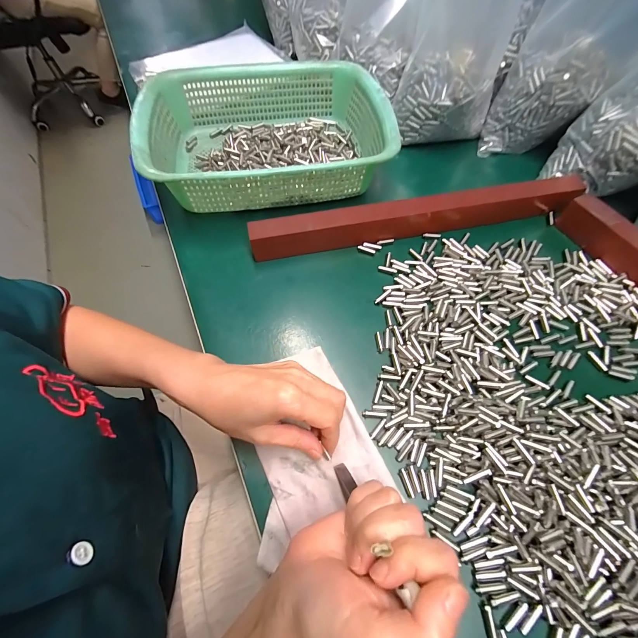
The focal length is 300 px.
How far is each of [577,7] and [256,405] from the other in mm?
531

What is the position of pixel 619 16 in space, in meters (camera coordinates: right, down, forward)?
(0.302, -0.304, 0.300)

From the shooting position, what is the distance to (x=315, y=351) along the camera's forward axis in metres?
0.292

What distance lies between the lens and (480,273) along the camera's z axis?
329 mm

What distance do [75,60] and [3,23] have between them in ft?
1.693

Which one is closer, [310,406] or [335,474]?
[310,406]

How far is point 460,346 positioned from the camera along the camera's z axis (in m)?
0.288

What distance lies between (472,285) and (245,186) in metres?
0.273

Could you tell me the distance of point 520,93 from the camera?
1.268 ft

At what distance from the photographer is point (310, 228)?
1.061 feet

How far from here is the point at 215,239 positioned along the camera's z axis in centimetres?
36.1

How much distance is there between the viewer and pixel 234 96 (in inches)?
16.75

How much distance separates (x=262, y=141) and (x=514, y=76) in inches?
13.48

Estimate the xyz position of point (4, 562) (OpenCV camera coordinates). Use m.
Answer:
(-0.127, 0.099, 0.121)

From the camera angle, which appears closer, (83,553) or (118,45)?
(83,553)

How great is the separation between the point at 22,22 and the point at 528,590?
241.2 centimetres

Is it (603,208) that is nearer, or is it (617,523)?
(617,523)

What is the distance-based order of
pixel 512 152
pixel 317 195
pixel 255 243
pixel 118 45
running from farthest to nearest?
1. pixel 118 45
2. pixel 512 152
3. pixel 317 195
4. pixel 255 243

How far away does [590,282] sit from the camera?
1.057 feet

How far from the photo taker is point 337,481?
0.779 ft

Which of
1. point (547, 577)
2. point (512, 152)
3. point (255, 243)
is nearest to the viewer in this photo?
point (547, 577)

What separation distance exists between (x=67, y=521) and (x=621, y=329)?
45.9cm

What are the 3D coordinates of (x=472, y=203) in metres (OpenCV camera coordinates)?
(0.176, -0.133, 0.342)
